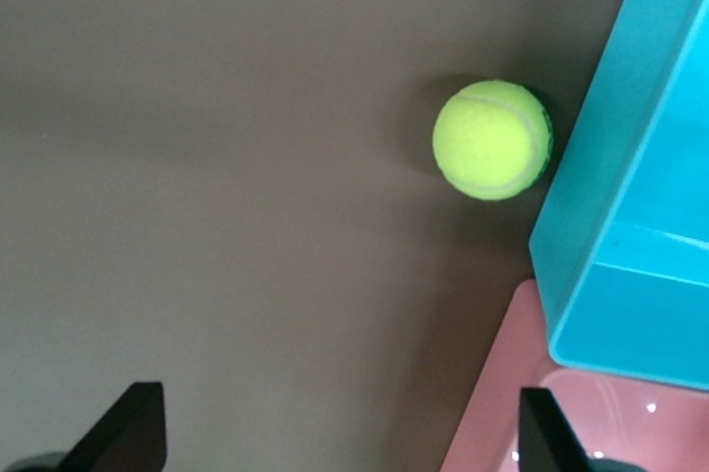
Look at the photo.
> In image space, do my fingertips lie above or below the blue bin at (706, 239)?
below
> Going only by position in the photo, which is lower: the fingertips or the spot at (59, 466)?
the spot at (59, 466)
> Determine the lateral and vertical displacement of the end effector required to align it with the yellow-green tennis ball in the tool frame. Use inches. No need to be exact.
3 right, 2 up
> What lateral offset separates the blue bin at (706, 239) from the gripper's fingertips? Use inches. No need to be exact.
9 right
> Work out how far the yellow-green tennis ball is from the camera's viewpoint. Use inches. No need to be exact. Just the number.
13
